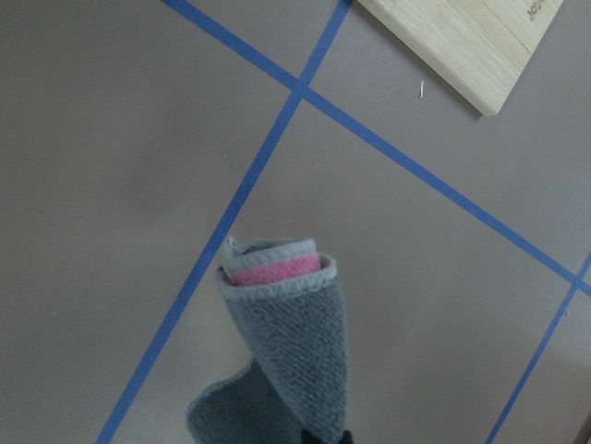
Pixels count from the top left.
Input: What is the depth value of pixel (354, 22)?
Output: 0.337 meters
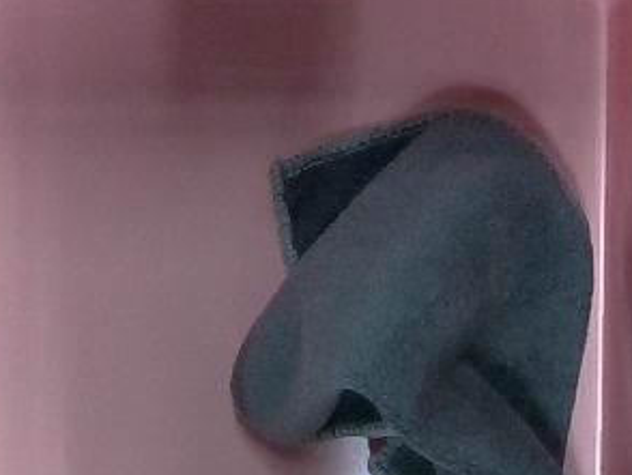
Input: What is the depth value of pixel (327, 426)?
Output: 0.350 meters
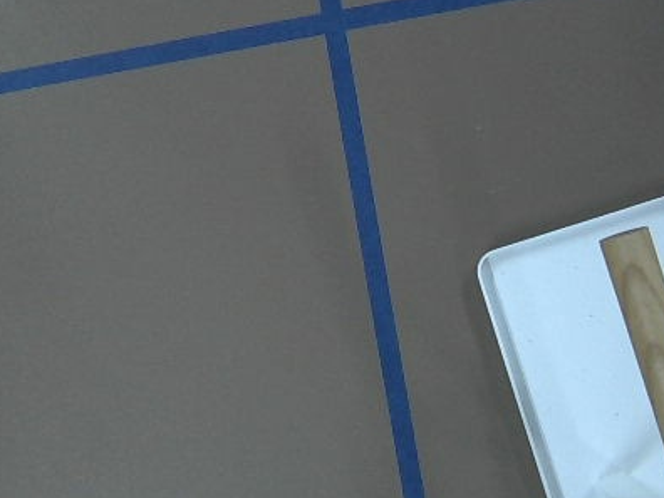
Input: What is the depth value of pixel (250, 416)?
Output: 0.376 meters
